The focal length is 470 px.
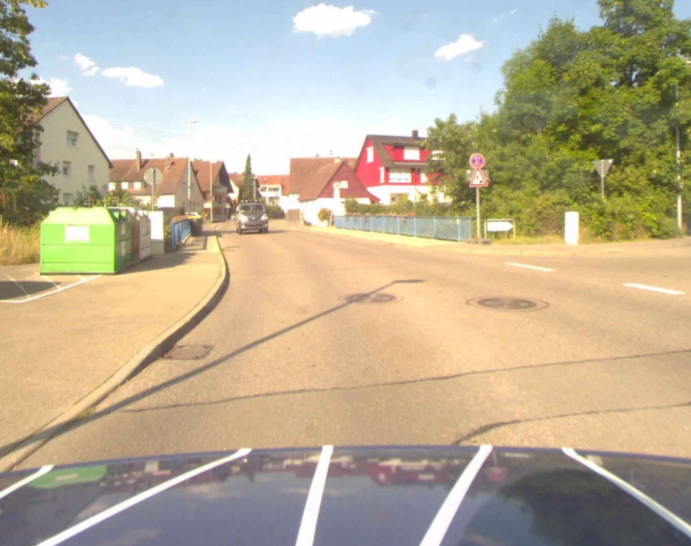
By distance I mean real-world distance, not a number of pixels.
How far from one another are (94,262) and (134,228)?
2019 millimetres

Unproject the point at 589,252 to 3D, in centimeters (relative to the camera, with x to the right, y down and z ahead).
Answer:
(793, -73, 1568)

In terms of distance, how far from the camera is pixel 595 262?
13.8 metres

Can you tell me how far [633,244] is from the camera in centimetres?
1924

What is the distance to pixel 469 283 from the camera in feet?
33.4

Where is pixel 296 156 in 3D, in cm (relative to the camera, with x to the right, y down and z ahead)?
(-791, -1841, 7186)

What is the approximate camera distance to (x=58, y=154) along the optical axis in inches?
1424

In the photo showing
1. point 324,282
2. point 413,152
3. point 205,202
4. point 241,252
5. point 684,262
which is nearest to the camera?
point 324,282

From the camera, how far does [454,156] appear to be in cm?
2912

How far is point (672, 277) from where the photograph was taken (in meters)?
10.6

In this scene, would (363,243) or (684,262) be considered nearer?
(684,262)

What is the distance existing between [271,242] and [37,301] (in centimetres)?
1432

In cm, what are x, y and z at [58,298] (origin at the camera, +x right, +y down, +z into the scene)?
(-514, 42, 826)

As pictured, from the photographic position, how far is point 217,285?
9663 mm

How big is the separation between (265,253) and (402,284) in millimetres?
7764

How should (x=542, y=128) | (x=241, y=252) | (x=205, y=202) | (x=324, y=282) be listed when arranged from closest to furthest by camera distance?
1. (x=324, y=282)
2. (x=241, y=252)
3. (x=542, y=128)
4. (x=205, y=202)

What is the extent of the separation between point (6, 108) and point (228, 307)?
18536mm

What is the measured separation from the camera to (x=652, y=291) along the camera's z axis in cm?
889

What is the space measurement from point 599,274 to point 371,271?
5.34 meters

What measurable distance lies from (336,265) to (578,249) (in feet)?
30.1

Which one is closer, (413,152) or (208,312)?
(208,312)

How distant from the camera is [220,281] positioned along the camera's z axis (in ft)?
33.6

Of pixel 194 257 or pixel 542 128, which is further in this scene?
pixel 542 128
